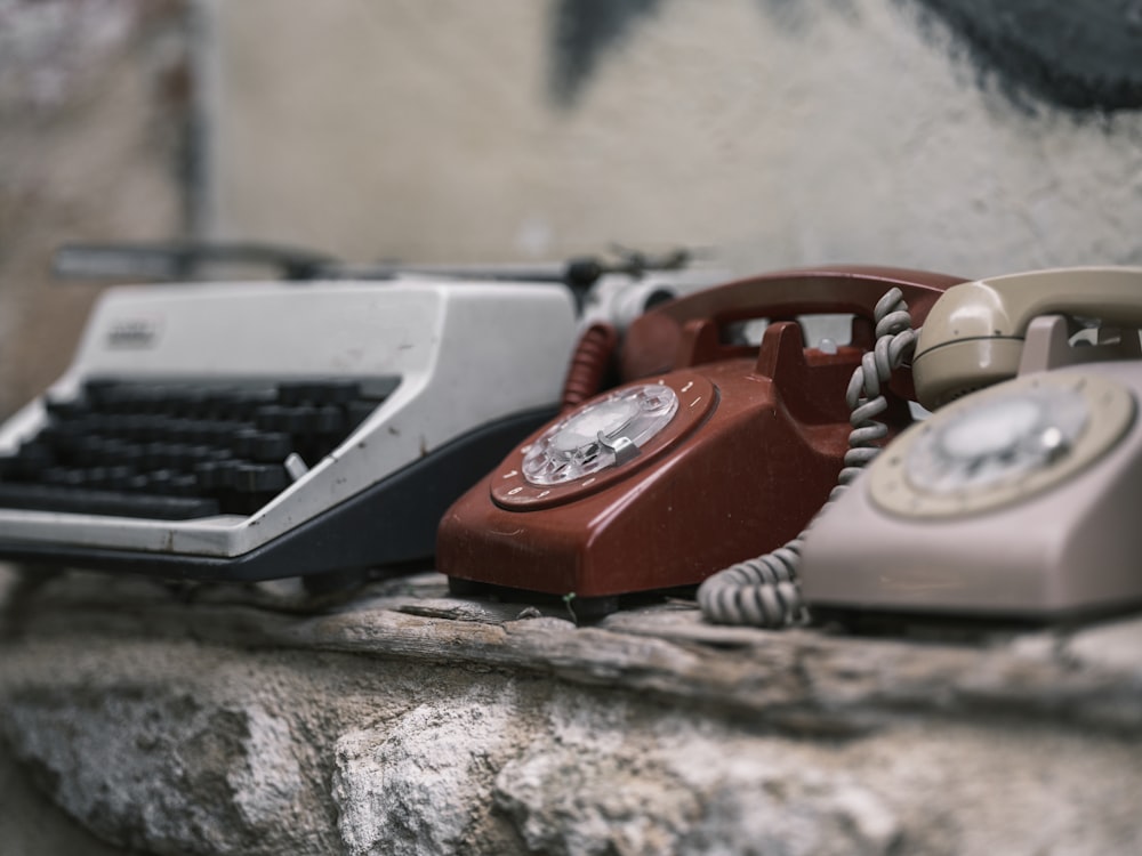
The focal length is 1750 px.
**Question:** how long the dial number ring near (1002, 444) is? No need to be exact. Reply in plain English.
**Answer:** It's 11 cm long.

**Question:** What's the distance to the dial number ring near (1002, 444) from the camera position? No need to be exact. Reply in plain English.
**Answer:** Roughly 67 cm.

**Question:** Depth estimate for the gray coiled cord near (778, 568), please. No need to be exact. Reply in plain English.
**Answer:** 76 cm or so.

